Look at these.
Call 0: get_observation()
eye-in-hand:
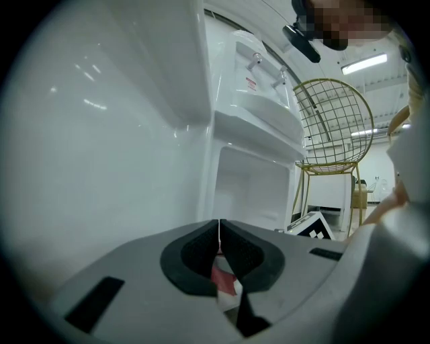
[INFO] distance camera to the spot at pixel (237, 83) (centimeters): 19
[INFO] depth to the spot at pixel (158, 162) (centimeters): 8
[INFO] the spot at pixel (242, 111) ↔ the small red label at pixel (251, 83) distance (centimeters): 17
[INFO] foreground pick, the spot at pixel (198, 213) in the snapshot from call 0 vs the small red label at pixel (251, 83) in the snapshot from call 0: spot at pixel (198, 213) in the snapshot from call 0
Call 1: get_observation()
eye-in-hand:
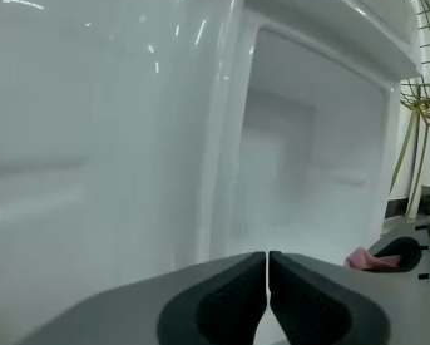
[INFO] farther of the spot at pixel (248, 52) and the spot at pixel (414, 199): spot at pixel (414, 199)
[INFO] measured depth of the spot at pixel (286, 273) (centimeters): 8
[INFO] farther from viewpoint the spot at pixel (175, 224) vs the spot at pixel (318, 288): spot at pixel (175, 224)
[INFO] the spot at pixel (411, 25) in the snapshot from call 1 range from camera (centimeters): 11
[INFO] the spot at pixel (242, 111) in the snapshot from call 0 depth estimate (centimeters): 14
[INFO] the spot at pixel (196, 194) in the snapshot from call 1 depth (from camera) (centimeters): 12
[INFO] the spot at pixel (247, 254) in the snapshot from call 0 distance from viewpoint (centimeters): 6
